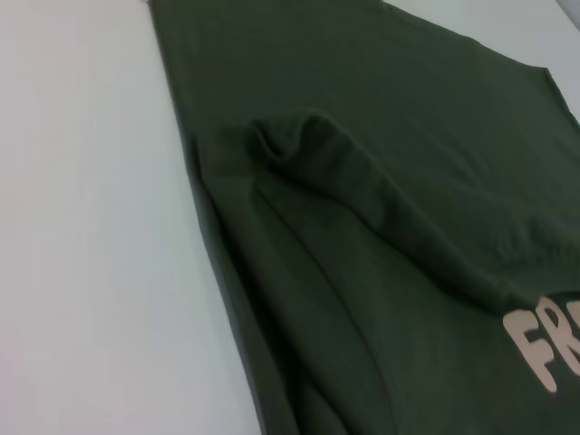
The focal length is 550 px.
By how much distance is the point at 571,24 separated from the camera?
3.020 ft

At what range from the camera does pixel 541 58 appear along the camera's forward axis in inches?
27.54

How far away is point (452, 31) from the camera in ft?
1.878

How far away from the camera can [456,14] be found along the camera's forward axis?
60.7 centimetres

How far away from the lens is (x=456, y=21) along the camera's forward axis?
59.5cm

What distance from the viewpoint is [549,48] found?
75.6cm

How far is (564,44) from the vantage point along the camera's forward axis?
2.671ft

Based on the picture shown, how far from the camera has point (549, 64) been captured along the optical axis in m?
0.705
